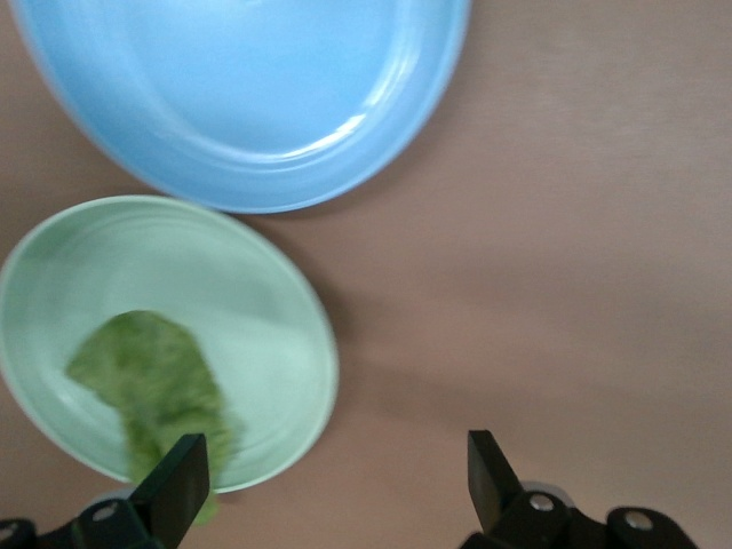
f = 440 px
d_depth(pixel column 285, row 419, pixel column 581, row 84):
5.8 cm
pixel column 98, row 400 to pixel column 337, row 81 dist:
25.0 cm
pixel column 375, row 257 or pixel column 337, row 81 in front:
Pixel column 337, row 81
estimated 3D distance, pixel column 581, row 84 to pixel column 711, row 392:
21.0 cm
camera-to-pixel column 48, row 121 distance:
23.7 cm
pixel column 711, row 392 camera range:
27.6 cm
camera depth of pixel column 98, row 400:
28.7 cm
